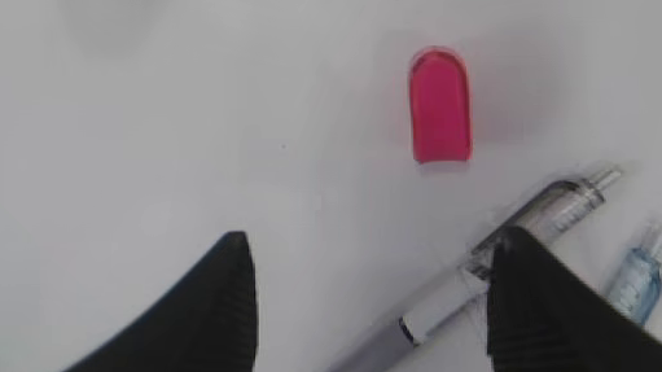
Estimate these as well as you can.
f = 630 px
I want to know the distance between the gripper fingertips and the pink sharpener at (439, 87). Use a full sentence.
The gap from the gripper tips to the pink sharpener at (439, 87) is around 9.0 cm.

